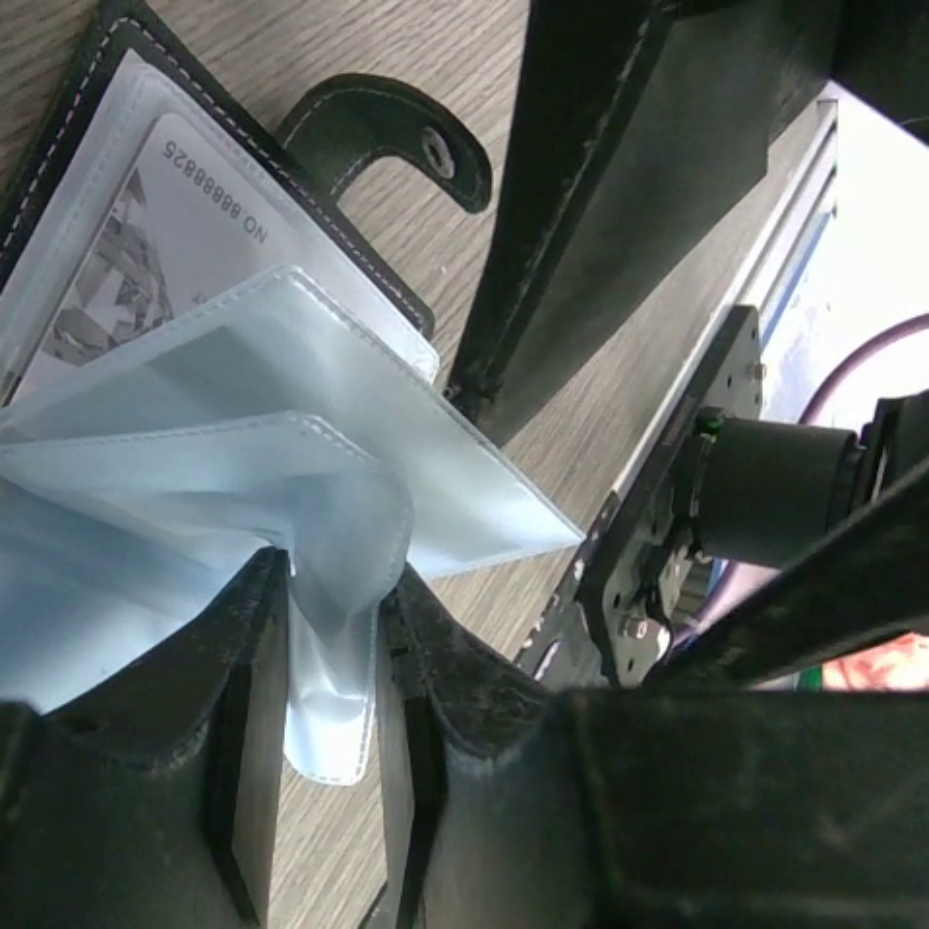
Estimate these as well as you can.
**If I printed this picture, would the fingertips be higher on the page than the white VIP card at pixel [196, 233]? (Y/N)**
N

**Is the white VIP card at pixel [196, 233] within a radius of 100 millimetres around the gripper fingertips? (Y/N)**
Y

